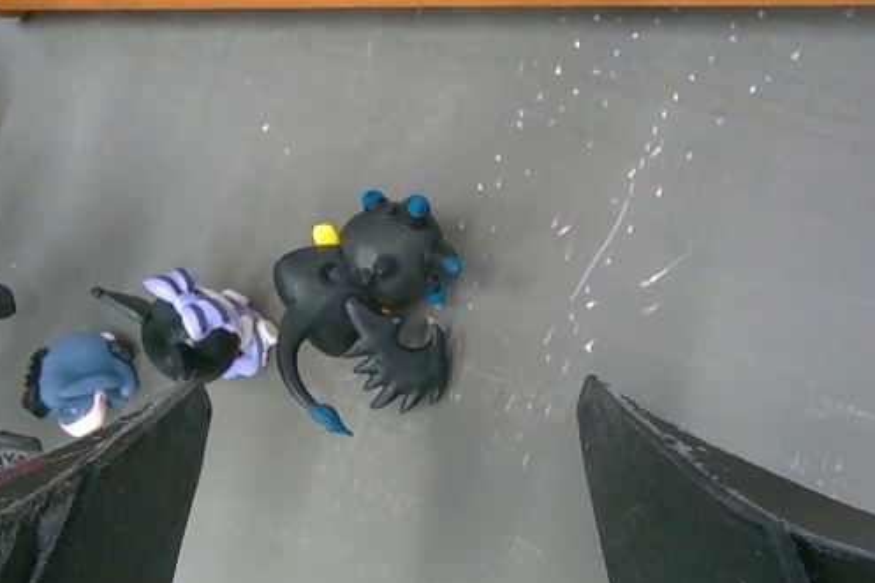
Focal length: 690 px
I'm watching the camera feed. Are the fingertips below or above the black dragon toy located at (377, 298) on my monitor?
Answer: Below.
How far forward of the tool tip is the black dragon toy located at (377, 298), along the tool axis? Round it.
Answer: 3 in.
